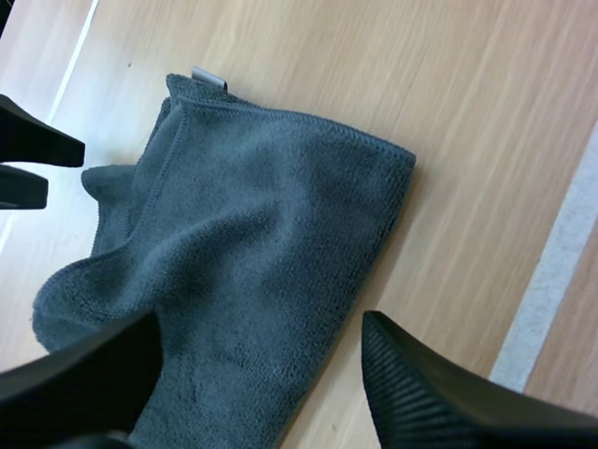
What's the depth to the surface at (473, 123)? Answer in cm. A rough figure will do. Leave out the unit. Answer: 17
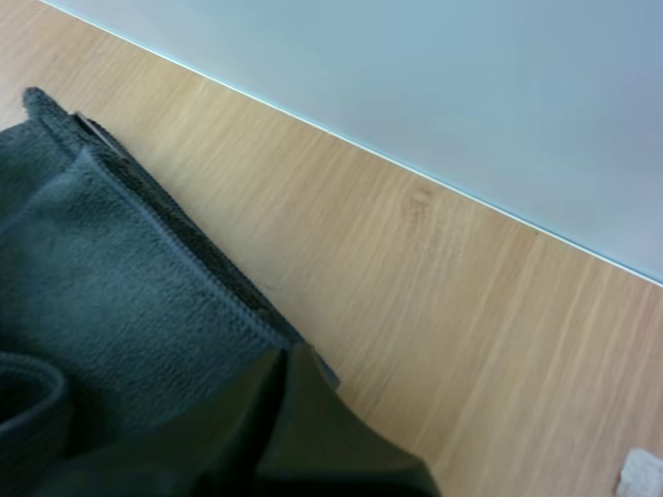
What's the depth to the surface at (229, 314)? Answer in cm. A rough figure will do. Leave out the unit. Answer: 17
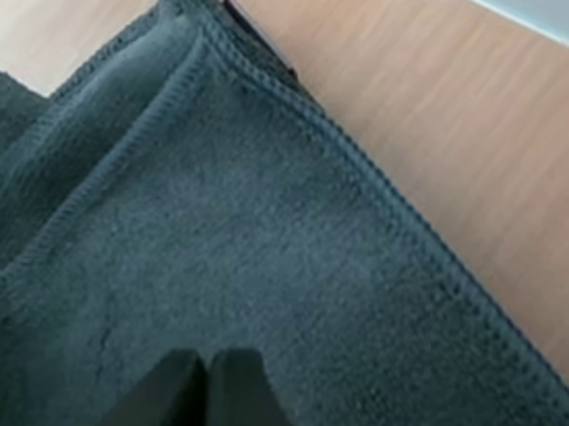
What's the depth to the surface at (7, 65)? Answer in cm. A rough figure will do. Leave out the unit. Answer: 30
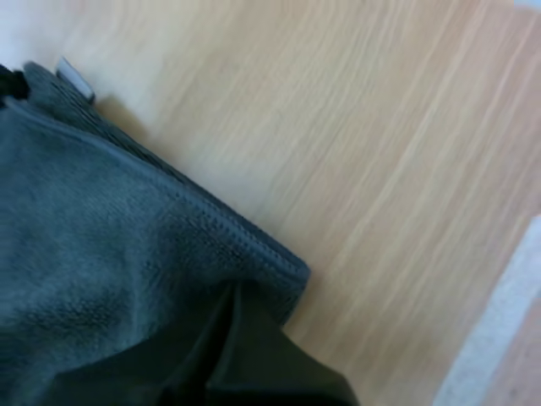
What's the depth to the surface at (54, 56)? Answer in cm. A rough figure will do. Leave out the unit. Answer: 18
